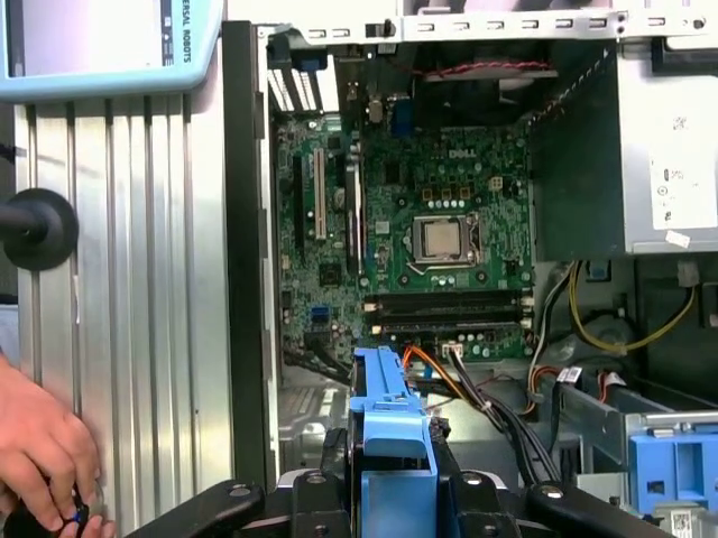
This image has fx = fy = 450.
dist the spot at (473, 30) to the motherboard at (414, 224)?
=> about 0.18 m
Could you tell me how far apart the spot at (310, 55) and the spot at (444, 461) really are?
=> about 0.27 m
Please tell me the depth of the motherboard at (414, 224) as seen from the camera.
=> about 0.43 m
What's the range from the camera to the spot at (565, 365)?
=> about 0.43 m
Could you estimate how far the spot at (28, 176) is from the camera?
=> about 0.45 m
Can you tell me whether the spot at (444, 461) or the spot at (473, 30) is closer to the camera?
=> the spot at (444, 461)
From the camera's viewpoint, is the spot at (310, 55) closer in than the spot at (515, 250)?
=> yes
